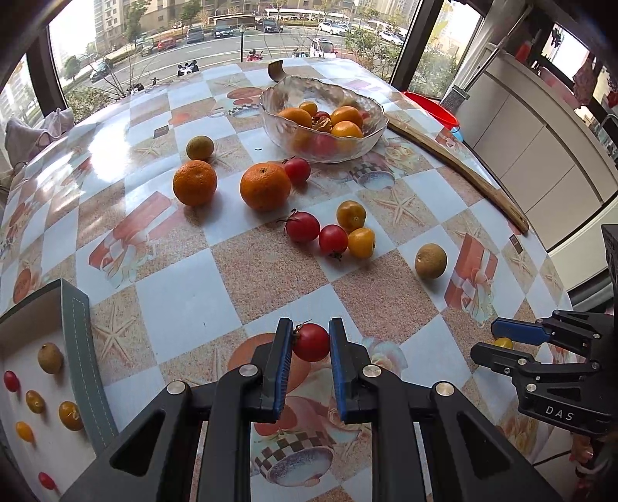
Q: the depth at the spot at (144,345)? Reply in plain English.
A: It's about 4.9 in away.
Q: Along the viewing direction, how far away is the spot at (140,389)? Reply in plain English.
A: It's about 4.4 in away.
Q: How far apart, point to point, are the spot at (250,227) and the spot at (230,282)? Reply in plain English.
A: Close to 1.8 in.
